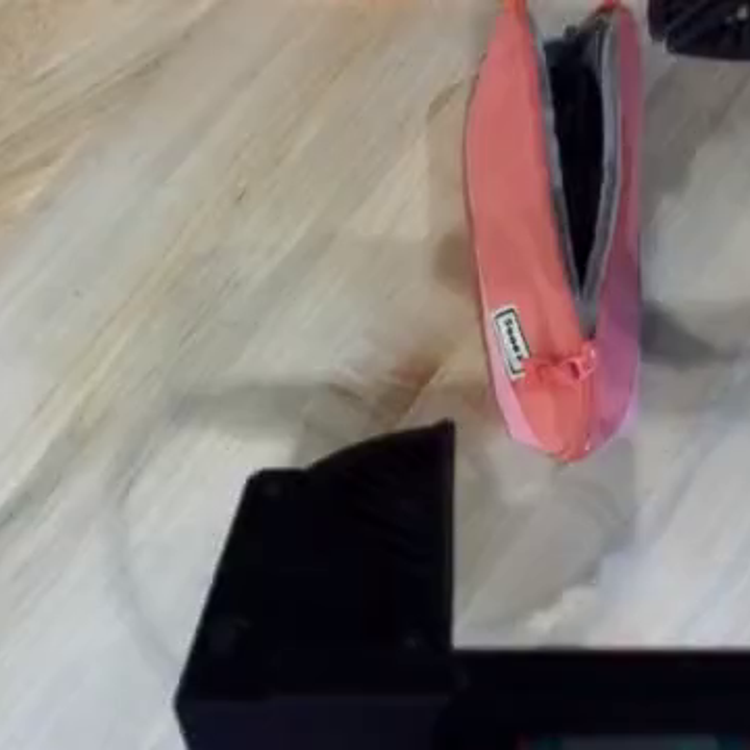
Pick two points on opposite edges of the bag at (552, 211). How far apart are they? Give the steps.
Actual size: about 22.2 cm
Endpoints: (550, 453), (555, 40)
Apparent size = sqrt((555 - 550)^2 + (453 - 40)^2) = 413 px
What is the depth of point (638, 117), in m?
0.373
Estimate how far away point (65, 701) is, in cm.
38.7
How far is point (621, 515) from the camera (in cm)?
43.4
